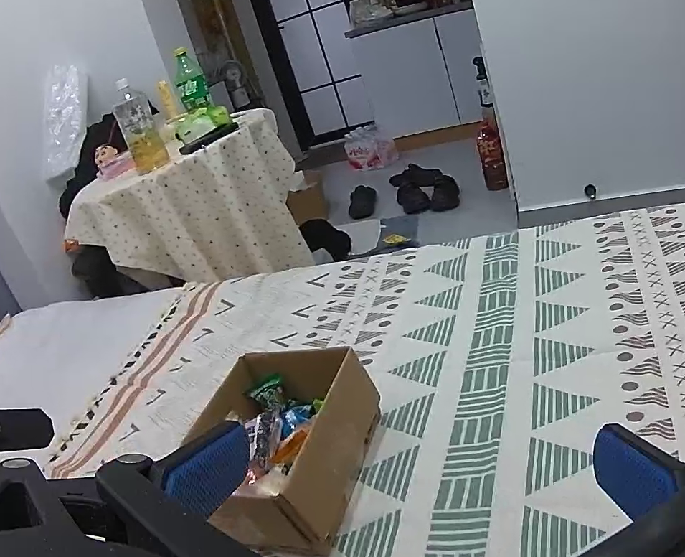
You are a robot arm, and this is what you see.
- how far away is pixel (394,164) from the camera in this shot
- 2.83 m
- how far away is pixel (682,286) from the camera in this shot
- 0.58 m
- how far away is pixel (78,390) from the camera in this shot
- 0.90 m
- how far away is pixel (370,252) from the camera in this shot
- 2.03 m
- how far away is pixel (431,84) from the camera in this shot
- 2.81 m
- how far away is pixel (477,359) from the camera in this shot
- 0.62 m
